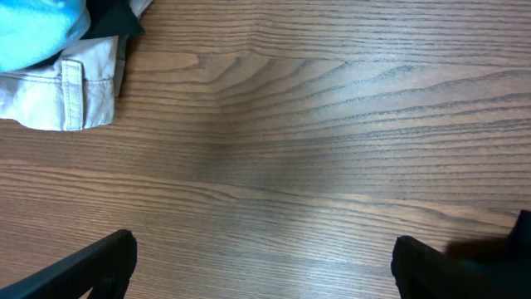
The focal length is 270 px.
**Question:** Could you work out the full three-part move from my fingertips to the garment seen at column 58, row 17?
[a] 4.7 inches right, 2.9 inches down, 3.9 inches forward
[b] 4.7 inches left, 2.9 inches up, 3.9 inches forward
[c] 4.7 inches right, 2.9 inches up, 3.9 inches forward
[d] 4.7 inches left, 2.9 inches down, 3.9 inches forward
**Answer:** b

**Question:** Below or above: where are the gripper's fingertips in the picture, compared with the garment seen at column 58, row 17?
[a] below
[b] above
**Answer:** a

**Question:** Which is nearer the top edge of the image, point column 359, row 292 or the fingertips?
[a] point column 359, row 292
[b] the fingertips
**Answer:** b

